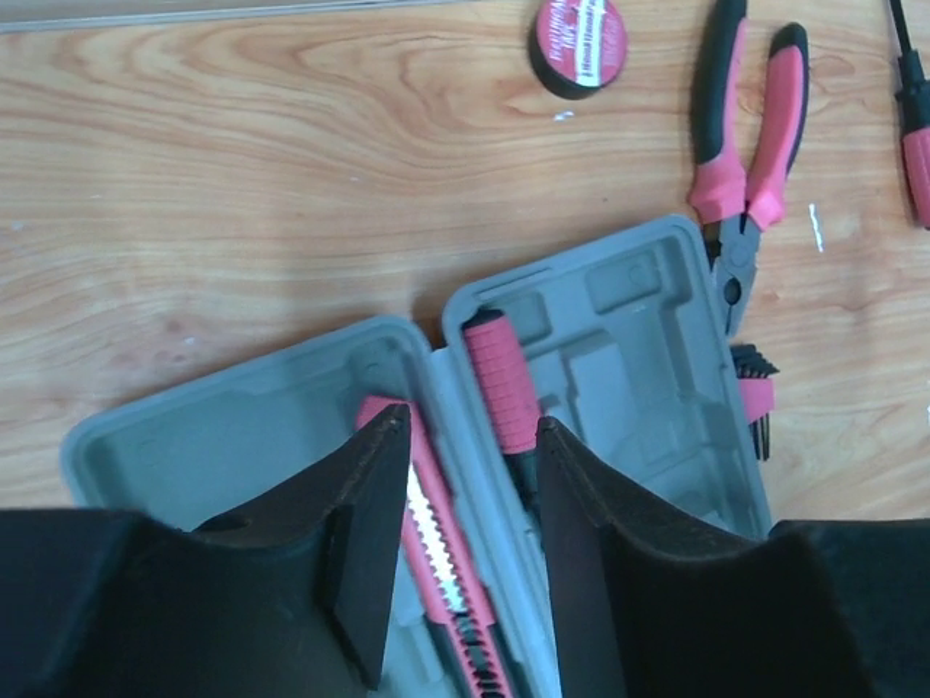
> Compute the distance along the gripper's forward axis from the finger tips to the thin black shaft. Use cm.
25.0 cm.
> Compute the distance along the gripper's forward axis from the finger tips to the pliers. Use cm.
13.7 cm.
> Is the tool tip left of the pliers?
Yes.
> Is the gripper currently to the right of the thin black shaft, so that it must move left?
No.
